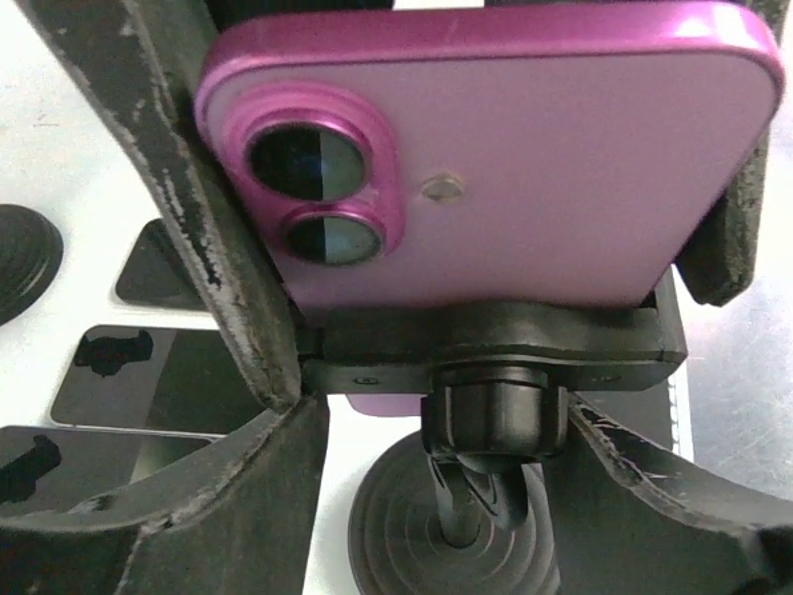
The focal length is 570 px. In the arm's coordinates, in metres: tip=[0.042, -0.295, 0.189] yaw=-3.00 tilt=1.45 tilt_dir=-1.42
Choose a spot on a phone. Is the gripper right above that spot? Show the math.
Phone: at (475, 154)
Where the gripper would land: (456, 529)
Error right in the image ≈ 0.015 m
Error up in the image ≈ -0.008 m, after correcting for the viewing angle (in raw pixels, the point is above the landing spot)
Image right, in the arm's axes = (cos(yaw), sin(yaw)) = (cos(-3.00), sin(-3.00)) = (-0.990, -0.141)
Image up, in the arm's axes = (-sin(yaw), cos(yaw)) = (0.141, -0.990)
Move = error right × image right + error up × image up = 0.015 × (-0.990, -0.141) + (-0.008) × (0.141, -0.990) = (-0.016, 0.006) m
Target = tip + move = (0.042, -0.295) + (-0.016, 0.006) = (0.026, -0.289) m
Length of the move = √((-0.016)² + 0.006²) = 0.017 m
Lined up (within 0.02 m)? 0.017 < 0.02, so yes
